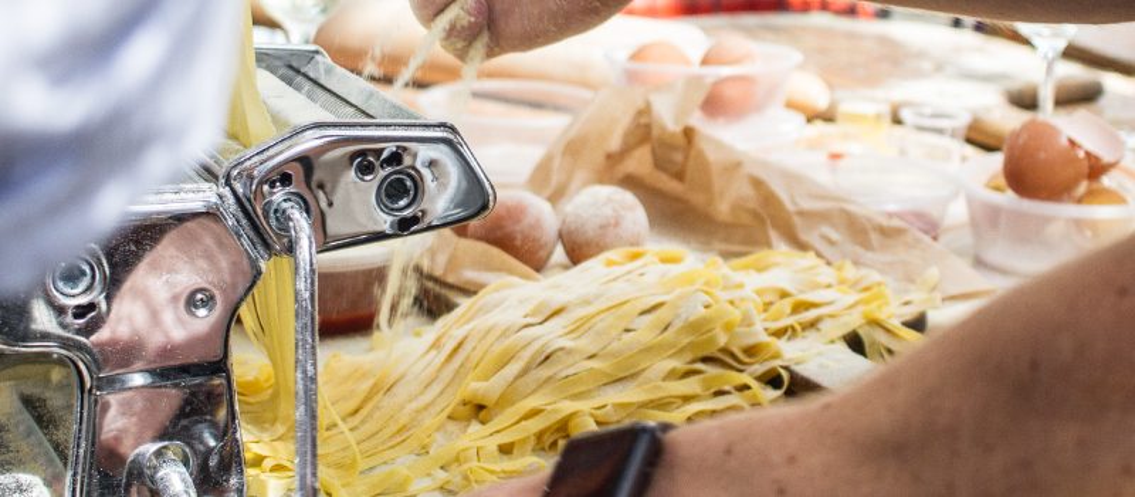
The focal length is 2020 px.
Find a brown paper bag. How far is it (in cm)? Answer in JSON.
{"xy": [728, 190], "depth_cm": 124.5}
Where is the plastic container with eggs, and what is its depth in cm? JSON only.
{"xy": [729, 85], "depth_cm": 139.9}
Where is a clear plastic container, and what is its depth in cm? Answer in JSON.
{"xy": [883, 183], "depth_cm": 129.9}
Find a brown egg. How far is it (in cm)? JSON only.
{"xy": [519, 227], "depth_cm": 115.4}
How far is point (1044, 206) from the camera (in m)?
1.190
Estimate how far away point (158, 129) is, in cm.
60.2
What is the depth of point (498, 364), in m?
1.034
